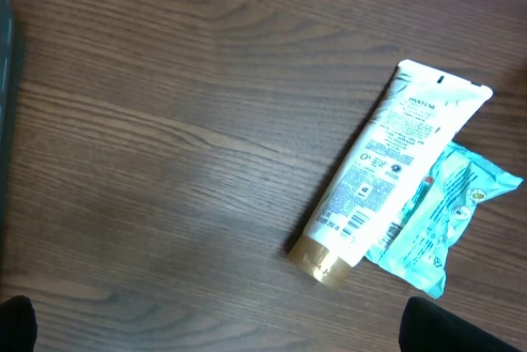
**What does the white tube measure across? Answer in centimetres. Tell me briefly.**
Just about 6.1 cm.

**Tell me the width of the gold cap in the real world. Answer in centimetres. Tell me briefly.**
I'd put it at 2.4 cm.

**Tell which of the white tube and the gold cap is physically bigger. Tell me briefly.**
The white tube comes out bigger.

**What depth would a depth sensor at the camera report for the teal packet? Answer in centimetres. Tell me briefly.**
Depth: 28.1 cm.

